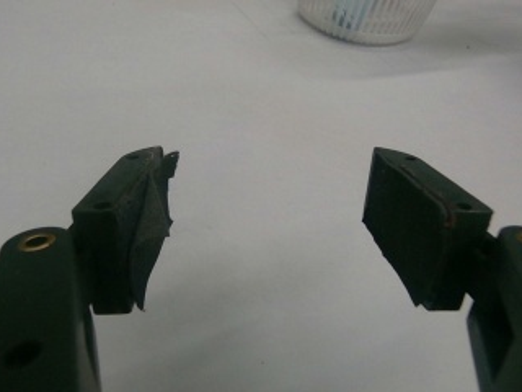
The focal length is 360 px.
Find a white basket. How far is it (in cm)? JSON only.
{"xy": [372, 22], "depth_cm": 29.7}
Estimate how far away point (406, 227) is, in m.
0.091
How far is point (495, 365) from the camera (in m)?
0.067
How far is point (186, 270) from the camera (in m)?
0.149
